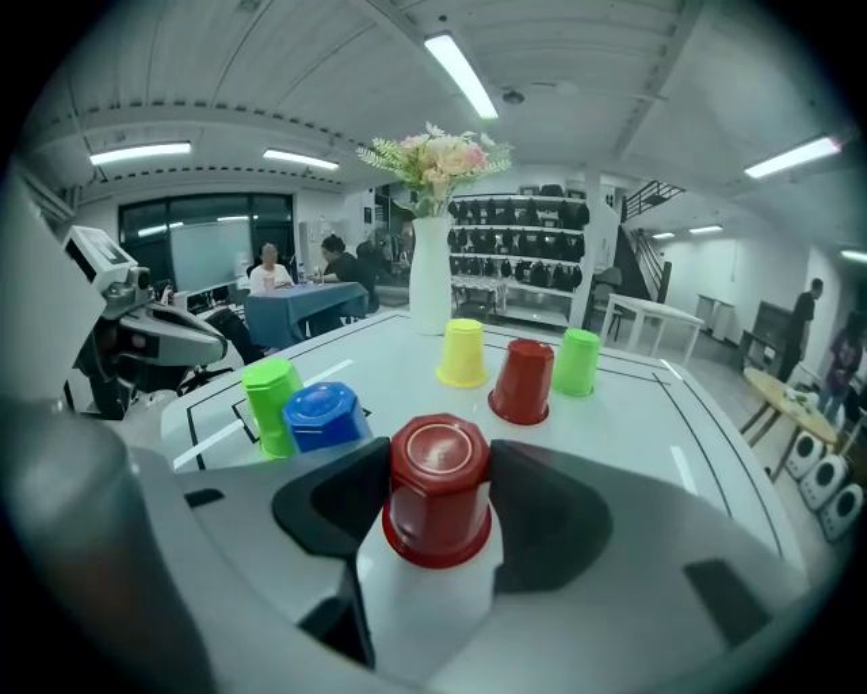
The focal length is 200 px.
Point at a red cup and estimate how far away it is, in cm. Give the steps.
Location: (519, 396)
Edge pixels: (498, 379), (549, 384)
Size in the image = √((549 - 498)² + (384 - 379)²) = 51 px
Real size ≈ 5.3 cm
Depth = focal length · real size / size in the image = 200 · 5.3 / 51 = 20.8 cm
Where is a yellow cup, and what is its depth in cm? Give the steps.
Location: (462, 368)
Edge pixels: (443, 353), (482, 353)
Size in the image = 482 - 443 = 39 px
Real size ≈ 5.1 cm
Depth = focal length · real size / size in the image = 200 · 5.1 / 39 = 26.2 cm
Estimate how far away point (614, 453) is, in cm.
15.4
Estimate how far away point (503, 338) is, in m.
0.43
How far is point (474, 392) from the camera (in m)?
0.26
